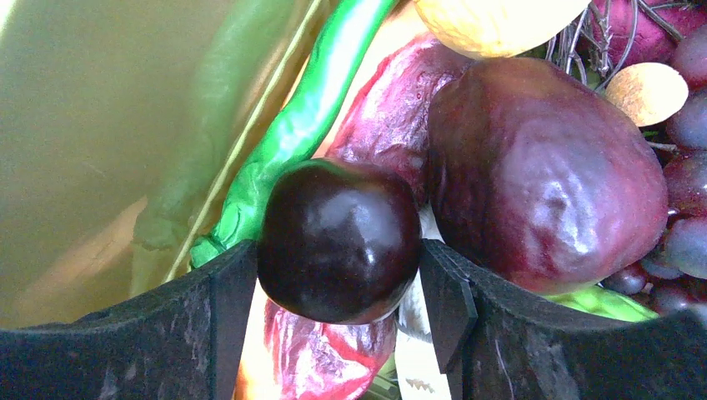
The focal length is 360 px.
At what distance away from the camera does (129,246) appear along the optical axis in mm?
149

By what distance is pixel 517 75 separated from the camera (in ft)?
0.368

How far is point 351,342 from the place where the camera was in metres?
0.178

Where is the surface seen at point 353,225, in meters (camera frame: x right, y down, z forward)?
(-0.001, 0.007, 0.115)

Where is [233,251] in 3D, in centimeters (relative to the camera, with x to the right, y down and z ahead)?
(-4.3, 1.7, 12.6)

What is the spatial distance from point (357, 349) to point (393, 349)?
2.0cm

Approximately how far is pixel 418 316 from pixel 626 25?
0.497 ft

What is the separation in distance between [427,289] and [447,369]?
1.23 inches

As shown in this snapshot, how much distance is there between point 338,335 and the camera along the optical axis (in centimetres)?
17.7

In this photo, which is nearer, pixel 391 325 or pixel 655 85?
pixel 655 85

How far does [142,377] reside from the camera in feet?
0.213

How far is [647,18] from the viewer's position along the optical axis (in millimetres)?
143

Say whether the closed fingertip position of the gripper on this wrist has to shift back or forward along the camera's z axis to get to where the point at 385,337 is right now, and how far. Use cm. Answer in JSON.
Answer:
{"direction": "forward", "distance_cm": 3.0}

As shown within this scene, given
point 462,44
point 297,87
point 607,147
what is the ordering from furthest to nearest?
1. point 297,87
2. point 462,44
3. point 607,147

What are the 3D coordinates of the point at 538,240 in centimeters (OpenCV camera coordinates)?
(4.9, 1.0, 9.7)

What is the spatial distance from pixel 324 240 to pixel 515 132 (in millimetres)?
65

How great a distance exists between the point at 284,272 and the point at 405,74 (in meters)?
0.100

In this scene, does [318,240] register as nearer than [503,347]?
No

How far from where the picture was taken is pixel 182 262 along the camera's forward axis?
0.153 m

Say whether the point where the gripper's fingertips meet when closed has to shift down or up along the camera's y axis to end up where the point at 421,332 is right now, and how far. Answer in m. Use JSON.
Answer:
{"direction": "down", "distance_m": 0.044}

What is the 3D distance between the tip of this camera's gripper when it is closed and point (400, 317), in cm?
5.7

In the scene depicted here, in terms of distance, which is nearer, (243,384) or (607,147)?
(607,147)

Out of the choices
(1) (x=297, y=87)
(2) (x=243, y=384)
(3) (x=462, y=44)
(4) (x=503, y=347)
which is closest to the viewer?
(4) (x=503, y=347)

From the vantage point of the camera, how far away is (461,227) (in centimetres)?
11.6

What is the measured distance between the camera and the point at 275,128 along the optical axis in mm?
142

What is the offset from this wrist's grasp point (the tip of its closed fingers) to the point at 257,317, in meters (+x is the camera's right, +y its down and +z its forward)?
(-0.041, 0.037, 0.025)

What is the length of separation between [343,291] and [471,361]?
0.146ft
